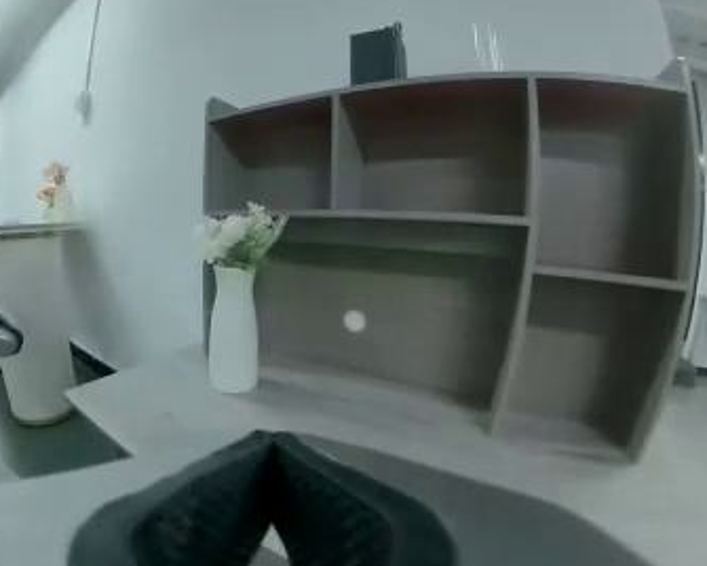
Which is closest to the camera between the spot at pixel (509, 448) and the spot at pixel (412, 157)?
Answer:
spot at pixel (509, 448)
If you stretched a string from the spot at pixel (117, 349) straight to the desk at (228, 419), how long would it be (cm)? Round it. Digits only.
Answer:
105
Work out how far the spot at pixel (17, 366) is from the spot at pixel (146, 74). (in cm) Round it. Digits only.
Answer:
121
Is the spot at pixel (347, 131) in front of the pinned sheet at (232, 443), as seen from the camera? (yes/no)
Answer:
pinned sheet not found
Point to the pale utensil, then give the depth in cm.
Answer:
pale utensil not visible
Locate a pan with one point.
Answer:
not in this picture
